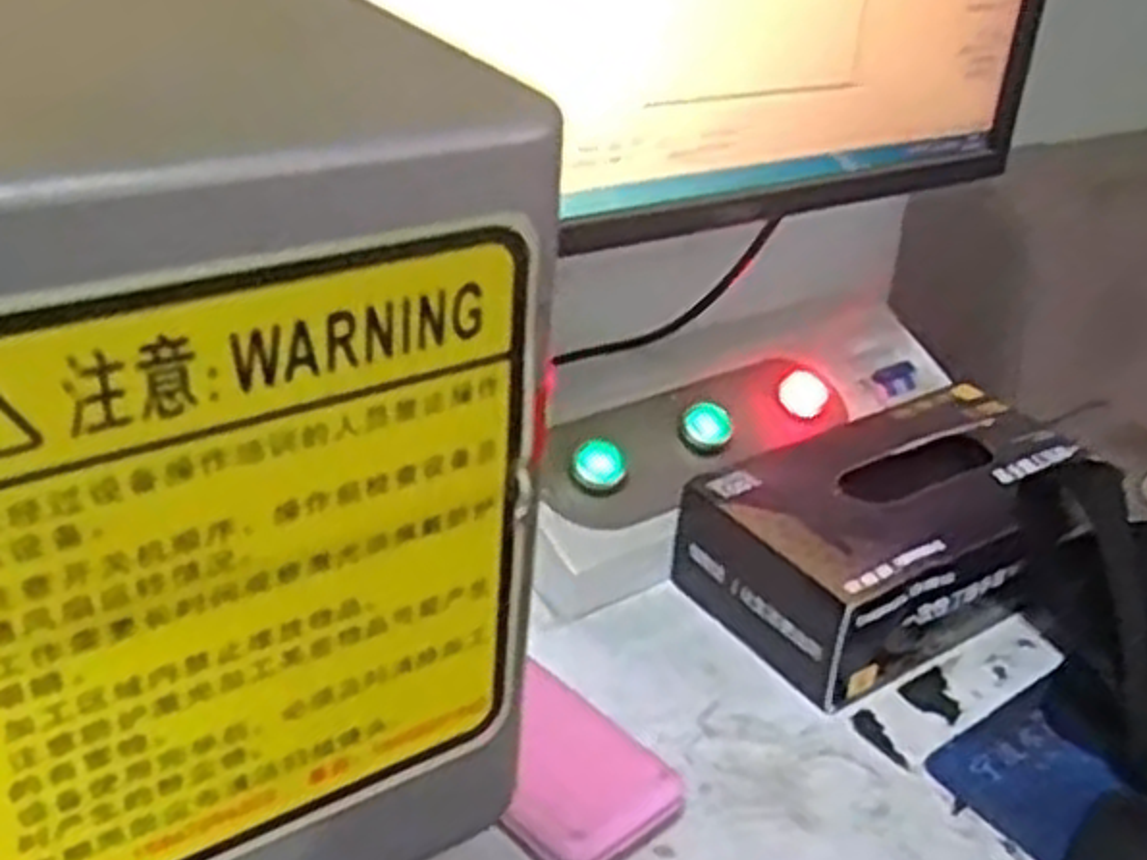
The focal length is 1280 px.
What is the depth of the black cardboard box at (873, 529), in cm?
68.5
